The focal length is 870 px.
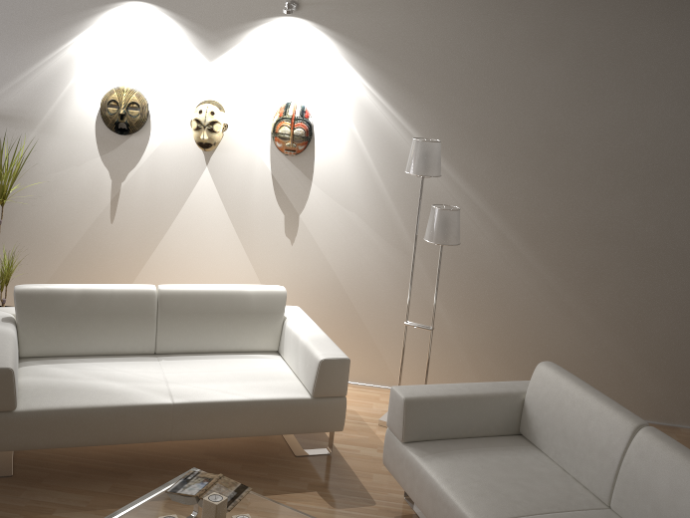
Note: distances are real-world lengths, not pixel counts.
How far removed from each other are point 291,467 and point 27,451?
1300mm

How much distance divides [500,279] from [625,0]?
1871 millimetres

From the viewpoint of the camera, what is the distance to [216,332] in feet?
16.0

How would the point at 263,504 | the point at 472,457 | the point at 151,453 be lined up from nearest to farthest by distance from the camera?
the point at 263,504
the point at 472,457
the point at 151,453

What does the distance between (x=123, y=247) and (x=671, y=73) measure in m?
3.60

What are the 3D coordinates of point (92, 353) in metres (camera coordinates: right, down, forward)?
(-1.32, 0.48, 4.66)

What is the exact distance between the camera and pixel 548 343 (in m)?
5.61

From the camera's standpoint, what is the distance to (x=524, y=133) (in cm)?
532

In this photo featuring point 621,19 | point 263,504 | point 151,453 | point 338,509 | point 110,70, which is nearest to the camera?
point 263,504

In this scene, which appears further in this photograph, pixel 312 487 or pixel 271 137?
pixel 271 137

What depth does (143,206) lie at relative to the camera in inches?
222

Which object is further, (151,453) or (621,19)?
(621,19)

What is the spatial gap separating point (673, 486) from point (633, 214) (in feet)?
7.71

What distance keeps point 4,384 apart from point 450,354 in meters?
2.78

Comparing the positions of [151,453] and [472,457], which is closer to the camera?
[472,457]

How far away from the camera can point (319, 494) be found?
4.36 m

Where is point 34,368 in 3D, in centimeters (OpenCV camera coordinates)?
(-154, 53, 444)

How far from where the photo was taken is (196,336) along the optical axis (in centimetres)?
485

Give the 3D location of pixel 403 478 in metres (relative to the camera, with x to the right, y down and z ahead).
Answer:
(0.26, 0.97, 4.07)

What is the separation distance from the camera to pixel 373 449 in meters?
4.89

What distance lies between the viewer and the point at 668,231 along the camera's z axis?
17.7 feet

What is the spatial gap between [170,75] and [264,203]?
1.01 meters

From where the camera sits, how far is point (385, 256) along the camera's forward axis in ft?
18.3
